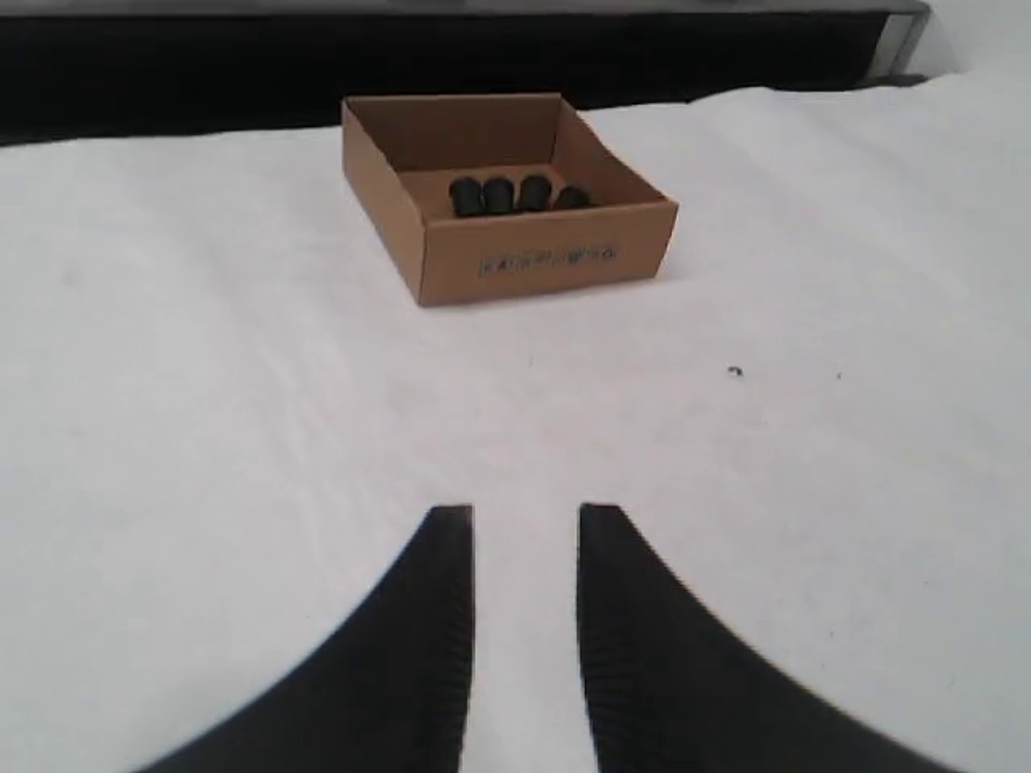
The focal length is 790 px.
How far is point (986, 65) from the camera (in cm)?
80.4
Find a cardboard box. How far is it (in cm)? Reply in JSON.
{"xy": [540, 263], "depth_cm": 41.1}
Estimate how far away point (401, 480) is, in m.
0.324
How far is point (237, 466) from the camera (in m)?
0.318
